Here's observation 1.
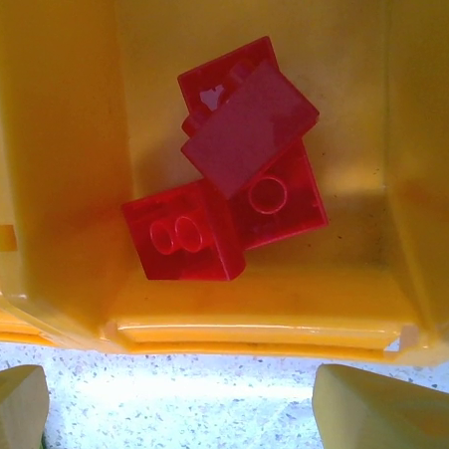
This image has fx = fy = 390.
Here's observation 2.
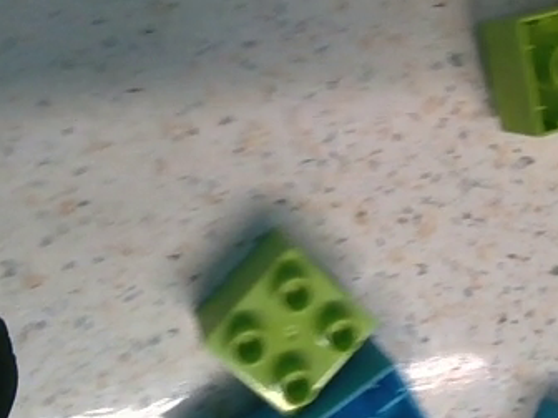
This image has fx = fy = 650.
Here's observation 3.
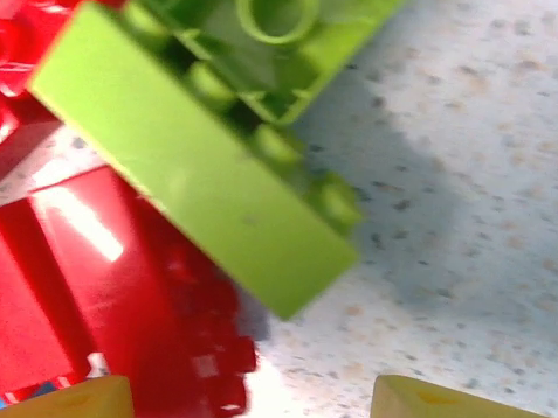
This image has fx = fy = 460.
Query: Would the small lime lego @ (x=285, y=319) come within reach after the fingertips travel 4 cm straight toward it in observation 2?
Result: no
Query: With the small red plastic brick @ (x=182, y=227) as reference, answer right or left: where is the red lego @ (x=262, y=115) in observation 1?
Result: right
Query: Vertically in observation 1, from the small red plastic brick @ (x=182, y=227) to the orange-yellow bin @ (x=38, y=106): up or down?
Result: up
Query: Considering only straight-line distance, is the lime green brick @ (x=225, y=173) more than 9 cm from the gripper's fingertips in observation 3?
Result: no
